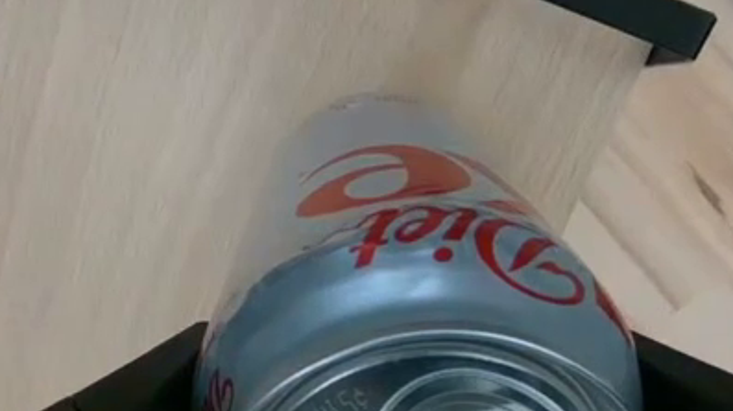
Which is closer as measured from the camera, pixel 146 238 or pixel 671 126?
pixel 146 238

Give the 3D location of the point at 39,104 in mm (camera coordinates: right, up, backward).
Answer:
(-107, 33, -194)

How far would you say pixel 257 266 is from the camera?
8.9 centimetres

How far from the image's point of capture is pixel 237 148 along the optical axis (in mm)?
190

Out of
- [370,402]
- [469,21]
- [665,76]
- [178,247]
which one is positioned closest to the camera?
[370,402]

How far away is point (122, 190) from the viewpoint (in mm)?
197

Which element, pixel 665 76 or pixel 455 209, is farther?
pixel 665 76

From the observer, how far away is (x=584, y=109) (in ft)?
0.584

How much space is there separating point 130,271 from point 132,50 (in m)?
0.073

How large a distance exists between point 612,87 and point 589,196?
16.1cm

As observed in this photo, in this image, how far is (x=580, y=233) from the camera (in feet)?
1.084

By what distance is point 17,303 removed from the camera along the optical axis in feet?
0.682

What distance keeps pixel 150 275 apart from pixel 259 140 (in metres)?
0.061

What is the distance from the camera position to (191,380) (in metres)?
0.085

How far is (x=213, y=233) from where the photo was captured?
0.643ft

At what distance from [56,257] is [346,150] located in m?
0.131

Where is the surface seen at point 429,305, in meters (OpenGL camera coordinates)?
(0.008, -0.012, -0.073)
